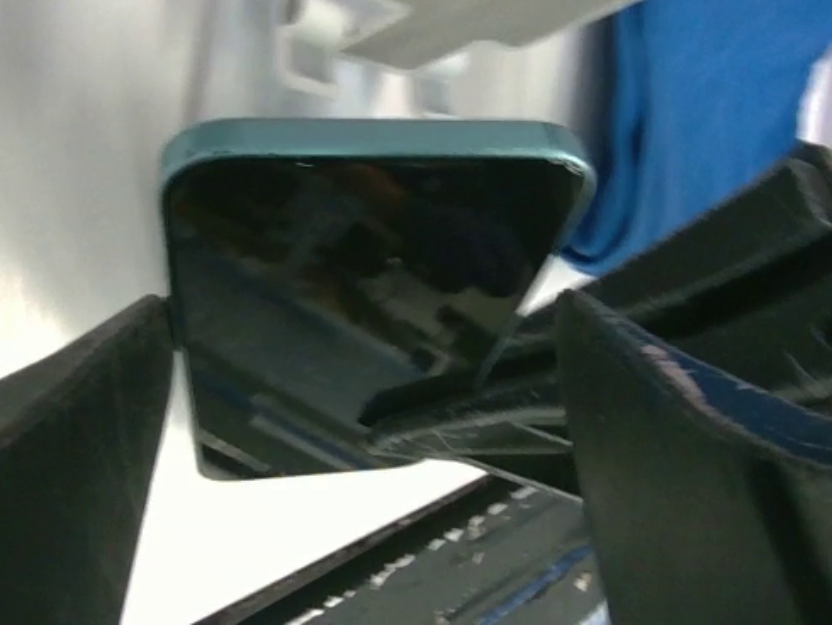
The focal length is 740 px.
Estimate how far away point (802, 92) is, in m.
0.523
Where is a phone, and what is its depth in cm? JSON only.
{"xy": [365, 233], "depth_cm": 12.1}
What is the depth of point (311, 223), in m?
0.117
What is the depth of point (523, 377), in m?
0.181
